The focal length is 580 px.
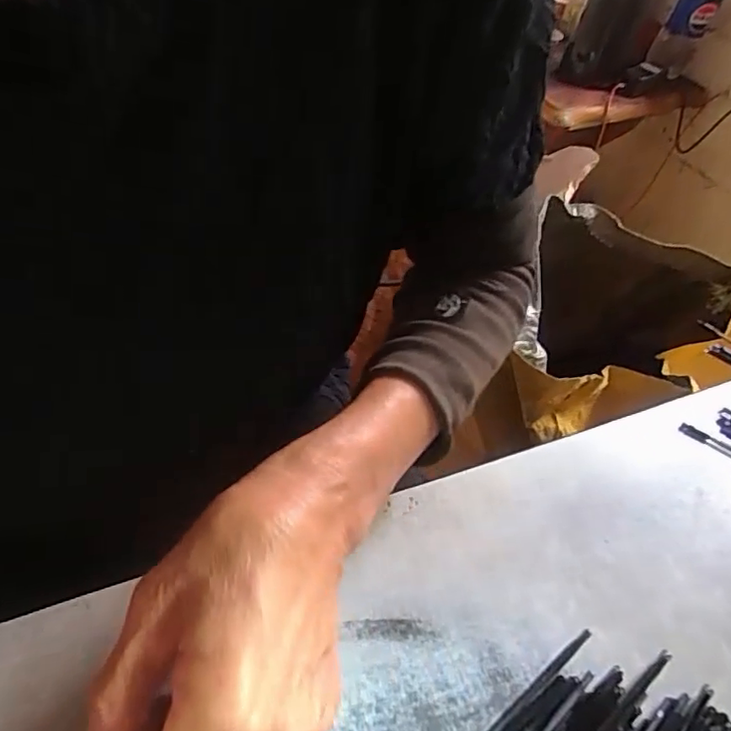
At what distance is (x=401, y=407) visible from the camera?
0.839 feet

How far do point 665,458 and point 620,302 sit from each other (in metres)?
0.425

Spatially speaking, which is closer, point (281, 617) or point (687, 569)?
point (281, 617)

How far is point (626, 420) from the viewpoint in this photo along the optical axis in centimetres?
37.8

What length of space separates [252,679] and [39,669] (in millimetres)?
125

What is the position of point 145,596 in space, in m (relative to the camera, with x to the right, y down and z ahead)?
(-0.073, 0.076, 0.192)

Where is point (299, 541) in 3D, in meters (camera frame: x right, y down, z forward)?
(-0.023, 0.061, 0.203)

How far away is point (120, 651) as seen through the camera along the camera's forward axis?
0.185m

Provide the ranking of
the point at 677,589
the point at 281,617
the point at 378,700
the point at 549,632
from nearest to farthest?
the point at 281,617 → the point at 378,700 → the point at 549,632 → the point at 677,589

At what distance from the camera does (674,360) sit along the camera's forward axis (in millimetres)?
610

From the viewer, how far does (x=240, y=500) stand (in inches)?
7.96

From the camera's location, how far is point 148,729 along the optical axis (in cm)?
18.5

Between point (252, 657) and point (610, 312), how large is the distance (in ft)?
2.303

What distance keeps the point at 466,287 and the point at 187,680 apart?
0.218 m

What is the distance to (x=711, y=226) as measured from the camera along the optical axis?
1.437 meters

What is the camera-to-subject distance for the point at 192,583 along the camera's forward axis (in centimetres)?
18.9

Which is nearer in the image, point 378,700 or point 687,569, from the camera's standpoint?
point 378,700

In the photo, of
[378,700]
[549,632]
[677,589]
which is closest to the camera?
[378,700]

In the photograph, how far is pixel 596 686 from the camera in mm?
261

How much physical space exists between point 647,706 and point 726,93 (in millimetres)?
1389

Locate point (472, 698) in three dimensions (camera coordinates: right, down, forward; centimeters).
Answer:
(4.5, 14.2, 25.6)

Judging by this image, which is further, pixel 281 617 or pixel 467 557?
pixel 467 557

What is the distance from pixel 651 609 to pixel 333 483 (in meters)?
0.186
